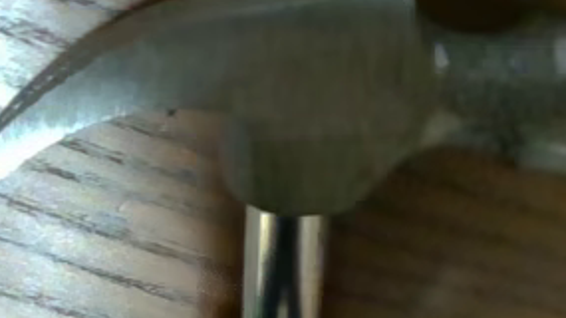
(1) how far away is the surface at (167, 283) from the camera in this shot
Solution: Approx. 0.087 metres
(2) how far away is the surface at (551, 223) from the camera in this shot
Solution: Approx. 0.086 metres
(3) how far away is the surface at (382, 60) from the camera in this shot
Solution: Approx. 0.071 metres
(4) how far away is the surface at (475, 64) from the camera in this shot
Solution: Approx. 0.073 metres
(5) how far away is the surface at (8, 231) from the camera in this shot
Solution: Approx. 0.082 metres
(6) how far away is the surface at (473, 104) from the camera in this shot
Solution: Approx. 0.074 metres
